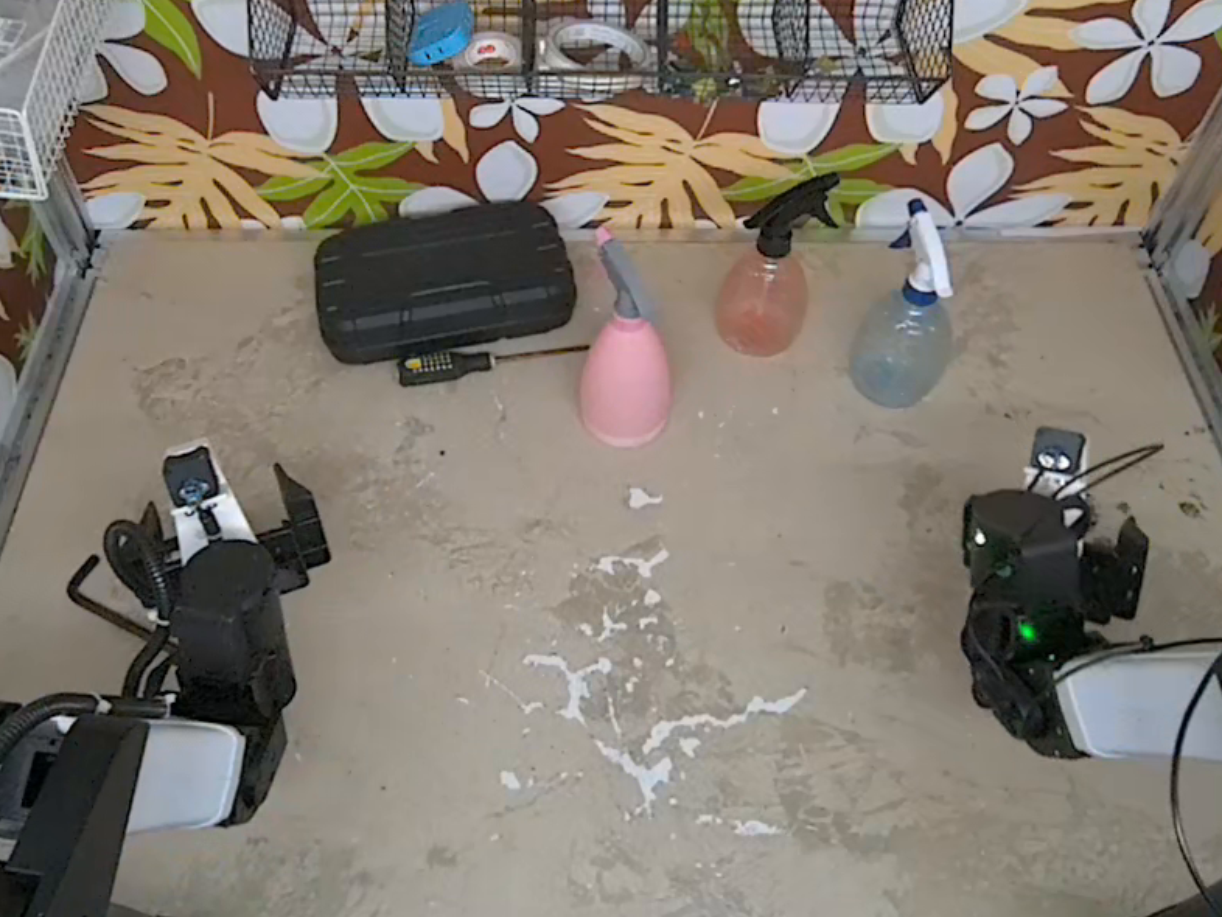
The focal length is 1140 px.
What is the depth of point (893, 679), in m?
0.925
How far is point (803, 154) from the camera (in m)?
1.193
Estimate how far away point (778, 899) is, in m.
0.822
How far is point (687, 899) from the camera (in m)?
0.821
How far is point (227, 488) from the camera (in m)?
0.794
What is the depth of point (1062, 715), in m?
0.688
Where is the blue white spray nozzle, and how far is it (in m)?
(925, 243), 0.989 m
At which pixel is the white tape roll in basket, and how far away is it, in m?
(583, 44), 1.002 m
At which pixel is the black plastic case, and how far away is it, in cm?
(432, 280), 111.8 cm
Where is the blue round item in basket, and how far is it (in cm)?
(439, 33), 96.8 cm
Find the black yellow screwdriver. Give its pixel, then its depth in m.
(414, 367), 1.092 m
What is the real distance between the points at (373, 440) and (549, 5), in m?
0.430
